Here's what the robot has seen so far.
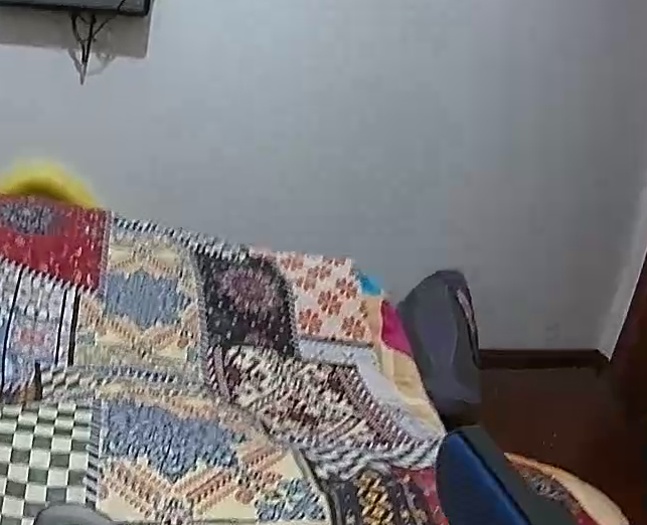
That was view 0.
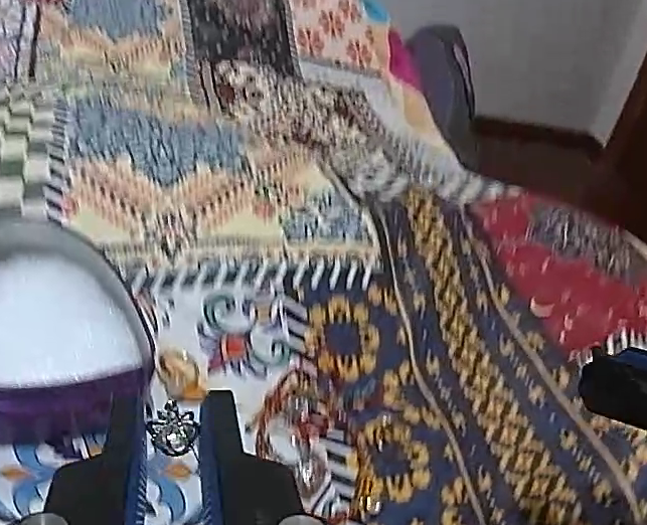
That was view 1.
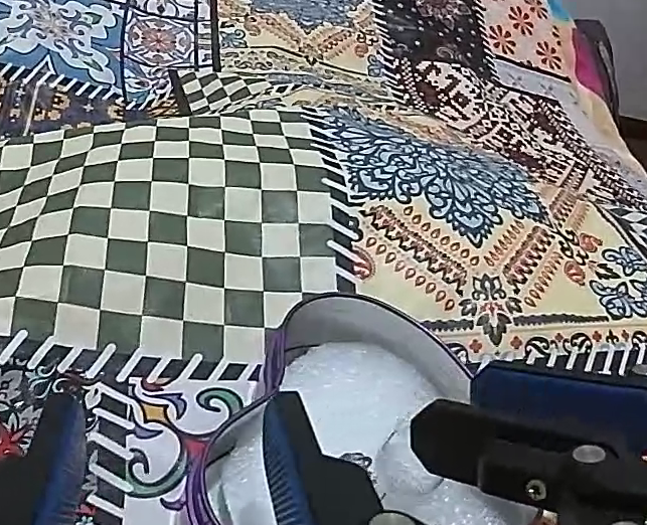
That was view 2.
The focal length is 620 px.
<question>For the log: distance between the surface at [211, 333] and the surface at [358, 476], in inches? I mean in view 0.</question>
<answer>15.2 inches.</answer>
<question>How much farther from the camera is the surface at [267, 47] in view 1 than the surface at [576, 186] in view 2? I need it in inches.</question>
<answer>8.0 inches.</answer>
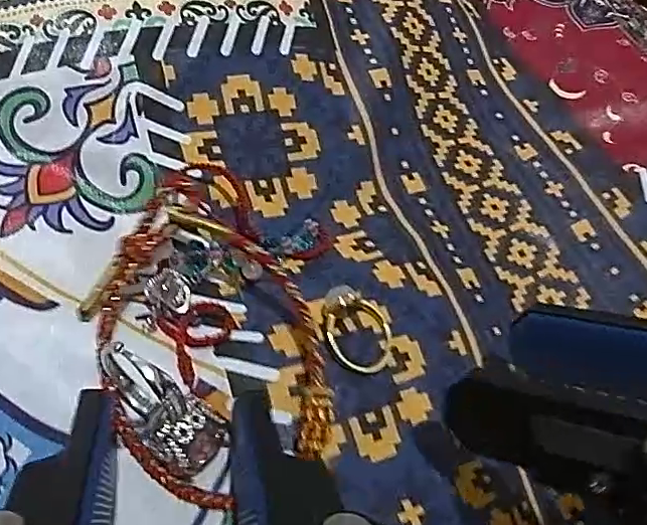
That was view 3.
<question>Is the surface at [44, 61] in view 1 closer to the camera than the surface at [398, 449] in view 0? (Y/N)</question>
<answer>Y.</answer>
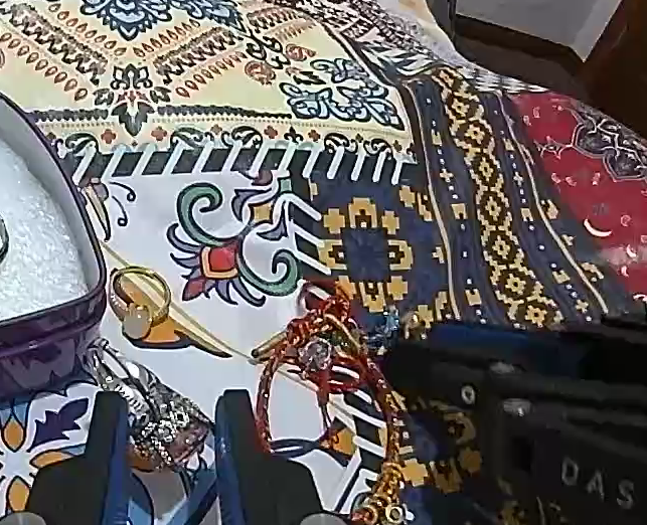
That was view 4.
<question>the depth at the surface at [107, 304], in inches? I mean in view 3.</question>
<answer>5.2 inches.</answer>
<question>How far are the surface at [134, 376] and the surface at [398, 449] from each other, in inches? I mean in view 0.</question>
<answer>12.5 inches.</answer>
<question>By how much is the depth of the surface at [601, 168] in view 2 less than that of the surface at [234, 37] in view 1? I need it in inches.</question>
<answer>4.6 inches.</answer>
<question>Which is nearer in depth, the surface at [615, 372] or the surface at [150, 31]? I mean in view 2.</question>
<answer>The surface at [615, 372].</answer>
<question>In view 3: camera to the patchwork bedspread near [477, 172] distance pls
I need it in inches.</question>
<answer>8.0 inches.</answer>
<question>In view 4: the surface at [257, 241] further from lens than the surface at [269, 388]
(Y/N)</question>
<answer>Y.</answer>
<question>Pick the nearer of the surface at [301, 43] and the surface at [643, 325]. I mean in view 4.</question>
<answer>The surface at [643, 325].</answer>
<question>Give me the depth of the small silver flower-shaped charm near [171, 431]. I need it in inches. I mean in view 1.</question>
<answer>9.3 inches.</answer>
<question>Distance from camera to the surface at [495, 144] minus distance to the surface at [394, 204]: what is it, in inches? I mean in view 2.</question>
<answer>11.5 inches.</answer>
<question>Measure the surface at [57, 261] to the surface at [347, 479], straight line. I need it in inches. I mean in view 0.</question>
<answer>20.8 inches.</answer>
